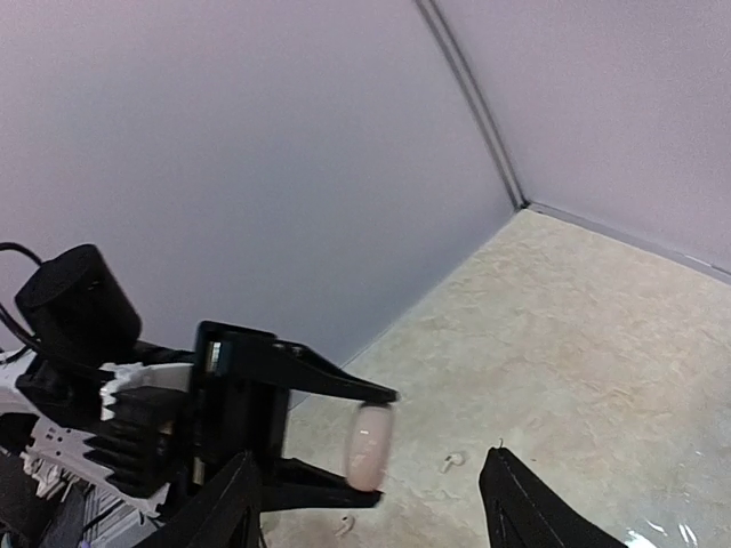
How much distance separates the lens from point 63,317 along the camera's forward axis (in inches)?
6.41

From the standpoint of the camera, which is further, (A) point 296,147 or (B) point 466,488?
(A) point 296,147

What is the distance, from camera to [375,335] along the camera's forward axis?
0.73 meters

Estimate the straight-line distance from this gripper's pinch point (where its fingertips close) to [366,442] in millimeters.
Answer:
79

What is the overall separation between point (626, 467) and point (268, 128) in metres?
0.62

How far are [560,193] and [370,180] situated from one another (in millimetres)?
340

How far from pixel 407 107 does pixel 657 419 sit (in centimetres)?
57.1

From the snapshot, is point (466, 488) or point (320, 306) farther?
point (320, 306)

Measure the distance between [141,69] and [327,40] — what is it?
0.27 m

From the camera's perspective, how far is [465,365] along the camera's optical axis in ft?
1.73

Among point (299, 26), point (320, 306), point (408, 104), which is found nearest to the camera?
point (299, 26)

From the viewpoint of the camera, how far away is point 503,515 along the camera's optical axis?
7.7 cm

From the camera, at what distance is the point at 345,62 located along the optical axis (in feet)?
1.75

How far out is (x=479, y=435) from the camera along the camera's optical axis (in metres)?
0.44

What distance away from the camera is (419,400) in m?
0.53

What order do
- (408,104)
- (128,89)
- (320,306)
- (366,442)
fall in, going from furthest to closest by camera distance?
1. (320,306)
2. (408,104)
3. (128,89)
4. (366,442)

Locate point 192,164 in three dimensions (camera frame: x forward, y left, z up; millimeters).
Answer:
(498, 246, 151)

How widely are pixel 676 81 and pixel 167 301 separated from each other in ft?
2.42

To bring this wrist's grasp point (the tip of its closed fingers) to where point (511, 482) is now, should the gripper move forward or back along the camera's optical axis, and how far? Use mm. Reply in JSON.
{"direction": "back", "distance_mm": 19}

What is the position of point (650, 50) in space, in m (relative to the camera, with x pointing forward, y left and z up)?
(0.298, -0.309, 0.242)

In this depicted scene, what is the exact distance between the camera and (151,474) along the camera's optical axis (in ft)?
0.36

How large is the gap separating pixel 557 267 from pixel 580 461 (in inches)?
12.27

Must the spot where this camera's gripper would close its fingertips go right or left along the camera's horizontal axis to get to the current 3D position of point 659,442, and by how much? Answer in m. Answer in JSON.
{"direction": "right", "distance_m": 0.305}

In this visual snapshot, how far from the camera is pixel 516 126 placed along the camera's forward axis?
1.994 ft

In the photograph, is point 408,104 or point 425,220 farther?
point 425,220

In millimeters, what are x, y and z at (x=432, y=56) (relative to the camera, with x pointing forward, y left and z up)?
(586, -110, 366)

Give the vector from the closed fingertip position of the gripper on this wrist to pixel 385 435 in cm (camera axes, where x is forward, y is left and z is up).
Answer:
(7.7, -0.7, -2.3)
